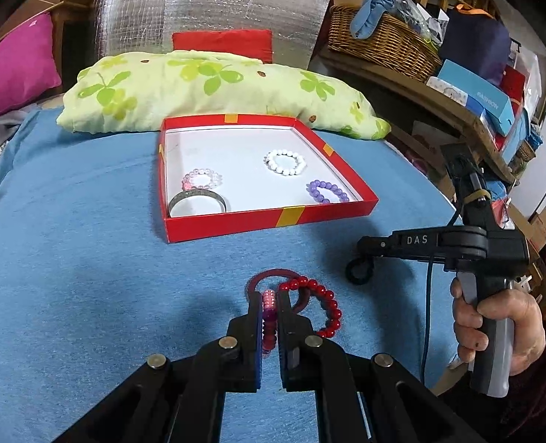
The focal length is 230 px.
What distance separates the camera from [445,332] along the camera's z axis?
19.6cm

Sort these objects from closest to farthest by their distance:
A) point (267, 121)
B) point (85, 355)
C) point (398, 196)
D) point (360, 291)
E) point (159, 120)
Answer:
point (85, 355), point (360, 291), point (159, 120), point (398, 196), point (267, 121)

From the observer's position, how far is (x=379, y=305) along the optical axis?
20.3 centimetres

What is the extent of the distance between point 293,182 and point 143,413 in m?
0.299

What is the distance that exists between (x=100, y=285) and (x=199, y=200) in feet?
0.459

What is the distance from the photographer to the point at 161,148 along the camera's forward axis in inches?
10.46

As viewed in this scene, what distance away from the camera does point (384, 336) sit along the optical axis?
7.08 inches

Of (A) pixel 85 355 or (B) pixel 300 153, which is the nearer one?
(A) pixel 85 355

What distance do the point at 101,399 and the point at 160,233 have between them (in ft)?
0.544

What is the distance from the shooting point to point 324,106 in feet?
1.493

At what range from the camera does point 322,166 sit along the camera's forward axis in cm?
36.7

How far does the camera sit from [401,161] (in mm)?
544

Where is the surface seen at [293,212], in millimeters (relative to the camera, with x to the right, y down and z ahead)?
(22, -10, 234)

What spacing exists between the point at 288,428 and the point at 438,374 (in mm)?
180

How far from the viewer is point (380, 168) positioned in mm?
452

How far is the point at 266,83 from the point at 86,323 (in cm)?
46.8

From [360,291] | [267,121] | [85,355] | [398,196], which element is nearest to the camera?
[85,355]

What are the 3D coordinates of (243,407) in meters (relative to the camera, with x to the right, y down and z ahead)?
(-0.020, 0.132, 0.121)

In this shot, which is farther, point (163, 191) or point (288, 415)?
point (163, 191)

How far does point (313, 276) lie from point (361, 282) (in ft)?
0.179

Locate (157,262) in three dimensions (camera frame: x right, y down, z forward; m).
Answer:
(-0.104, 0.035, 0.184)

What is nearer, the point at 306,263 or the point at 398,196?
the point at 306,263

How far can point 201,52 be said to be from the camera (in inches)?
24.80
